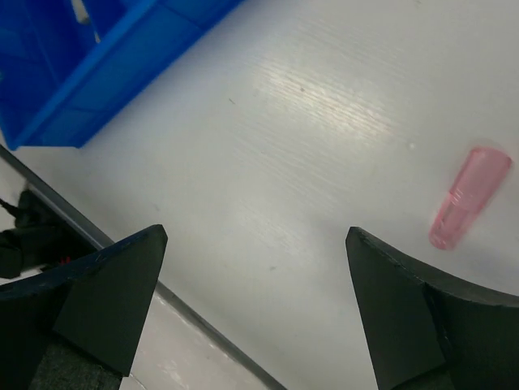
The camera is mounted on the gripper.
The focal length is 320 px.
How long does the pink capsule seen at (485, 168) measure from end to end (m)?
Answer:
0.085 m
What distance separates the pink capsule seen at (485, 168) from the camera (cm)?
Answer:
23.5 cm
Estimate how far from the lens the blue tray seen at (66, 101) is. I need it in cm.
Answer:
32.9 cm
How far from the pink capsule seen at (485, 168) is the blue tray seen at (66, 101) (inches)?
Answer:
15.5 in
